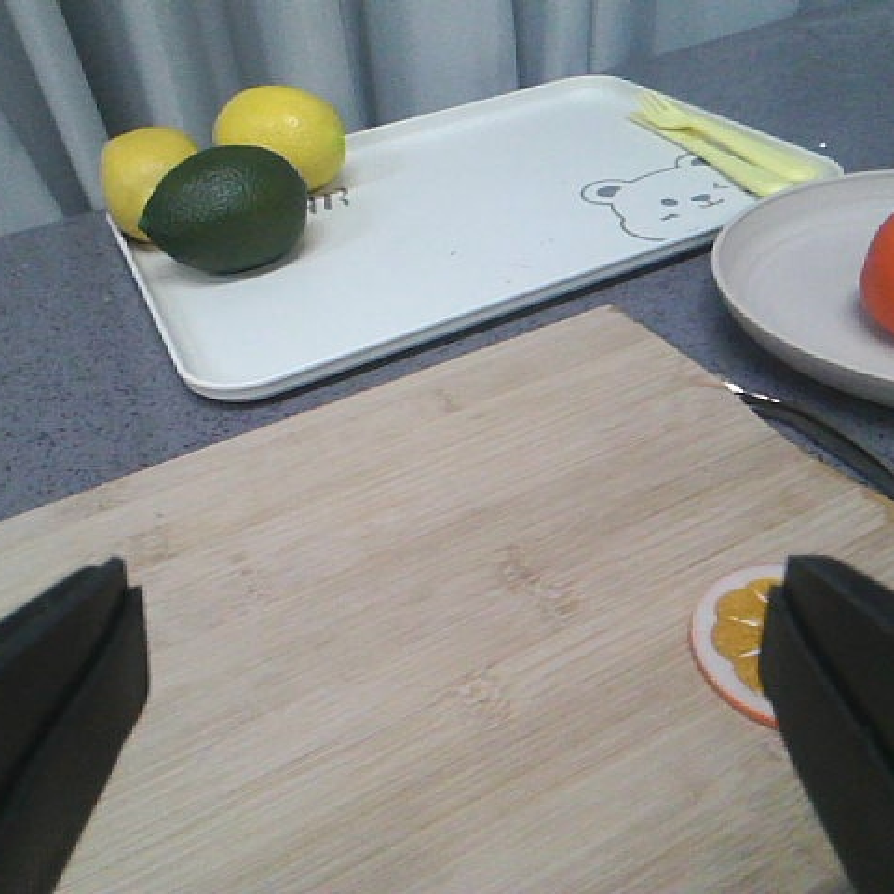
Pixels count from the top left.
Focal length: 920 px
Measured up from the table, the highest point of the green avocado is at 2.5 inches.
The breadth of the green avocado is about 3.2 inches.
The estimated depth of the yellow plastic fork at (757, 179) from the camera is 20.7 inches.
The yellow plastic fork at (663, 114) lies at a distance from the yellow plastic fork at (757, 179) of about 4.4 inches.
